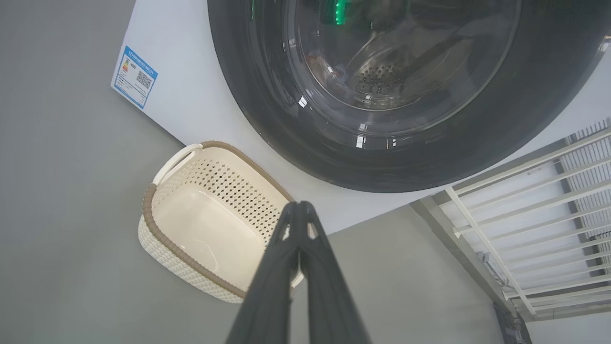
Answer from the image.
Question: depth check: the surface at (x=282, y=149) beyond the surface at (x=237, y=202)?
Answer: no

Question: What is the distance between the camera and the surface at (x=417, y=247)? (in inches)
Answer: It's roughly 45.4 inches from the lens.

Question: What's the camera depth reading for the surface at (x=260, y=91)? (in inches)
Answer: Around 13.8 inches.

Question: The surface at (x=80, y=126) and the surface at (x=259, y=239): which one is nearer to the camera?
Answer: The surface at (x=80, y=126) is closest.

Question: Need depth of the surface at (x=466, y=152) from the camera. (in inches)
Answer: Depth: 13.1 inches.

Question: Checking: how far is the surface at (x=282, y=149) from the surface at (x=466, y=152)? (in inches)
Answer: Roughly 11.0 inches.

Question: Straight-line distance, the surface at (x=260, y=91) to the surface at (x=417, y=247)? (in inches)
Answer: Roughly 44.9 inches.

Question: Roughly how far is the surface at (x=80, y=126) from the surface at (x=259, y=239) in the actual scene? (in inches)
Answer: It's about 16.2 inches.

